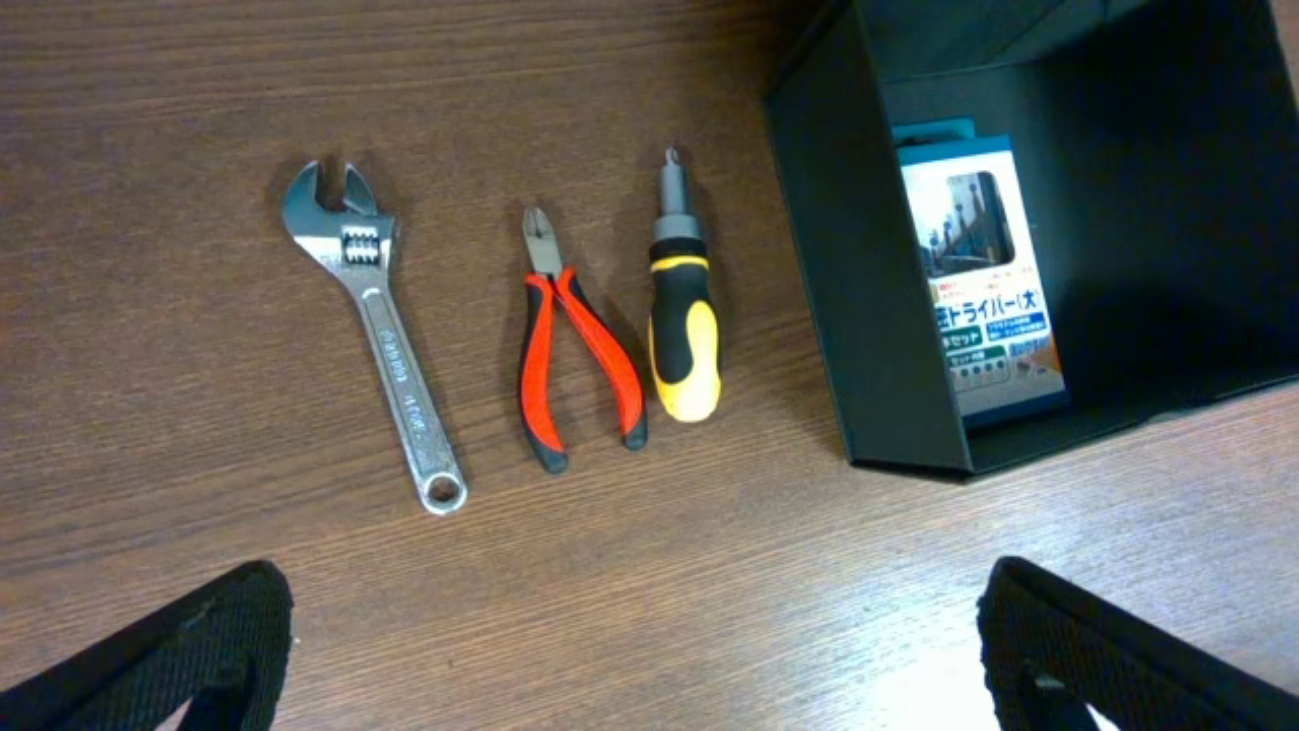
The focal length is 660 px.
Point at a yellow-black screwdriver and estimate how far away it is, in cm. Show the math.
Pixel: (682, 315)
Opposite edges: (685, 171), (685, 421)
Apparent span = 421 − 171 = 250 px
Physical span ≈ 11.0 cm
Depth = focal length × physical span / apparent span = 660 × 11.0 / 250 = 29.0 cm
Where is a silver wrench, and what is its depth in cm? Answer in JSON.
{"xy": [346, 236], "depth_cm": 25.9}
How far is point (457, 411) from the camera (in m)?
0.28
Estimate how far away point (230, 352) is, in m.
0.26
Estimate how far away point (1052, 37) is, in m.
0.33
